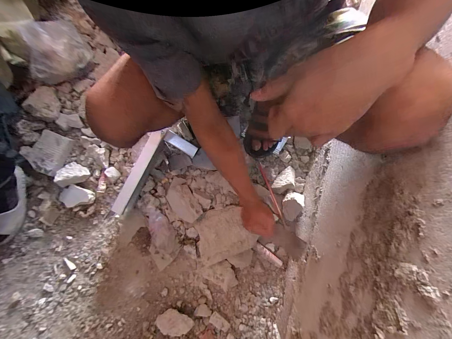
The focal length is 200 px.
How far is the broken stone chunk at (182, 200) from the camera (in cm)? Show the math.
Edges: (171, 182), (195, 220)
Actual span ~ 14.2 cm
Span in the image = sqrt((195 - 171)**2 + (220 - 182)**2) = 45 px
Distance from the camera = focal length * actual span / span in the image = 200 * 14.2 / 45 = 63.1 cm
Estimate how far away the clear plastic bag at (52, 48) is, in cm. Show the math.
Edges: (29, 53), (93, 53)
Actual span ~ 20.7 cm
Span in the image = 93 - 29 = 64 px
Distance from the camera = focal length * actual span / span in the image = 200 * 20.7 / 64 = 64.7 cm
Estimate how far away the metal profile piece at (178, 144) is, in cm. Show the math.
Edges: (164, 134), (196, 154)
Actual span ~ 11.4 cm
Span in the image = sqrt((196 - 164)**2 + (154 - 134)**2) = 38 px
Distance from the camera = focal length * actual span / span in the image = 200 * 11.4 / 38 = 60.0 cm
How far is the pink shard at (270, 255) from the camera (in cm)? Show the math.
Edges: (255, 245), (283, 266)
Actual span ~ 10.9 cm
Span in the image = sqrt((283 - 255)**2 + (266 - 245)**2) = 35 px
Distance from the camera = focal length * actual span / span in the image = 200 * 10.9 / 35 = 62.3 cm
